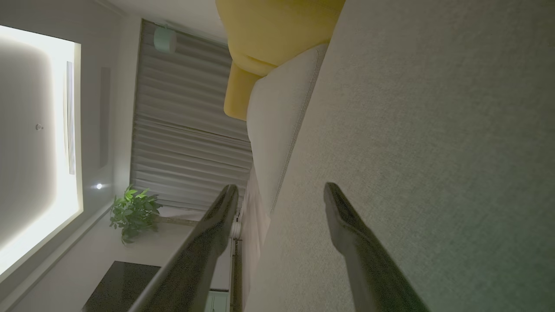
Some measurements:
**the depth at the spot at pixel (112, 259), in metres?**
2.71 metres.

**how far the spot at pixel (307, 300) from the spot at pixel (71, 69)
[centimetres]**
349 centimetres.

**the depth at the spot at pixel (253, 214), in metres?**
2.80 metres.

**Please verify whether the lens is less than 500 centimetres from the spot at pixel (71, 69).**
Yes.

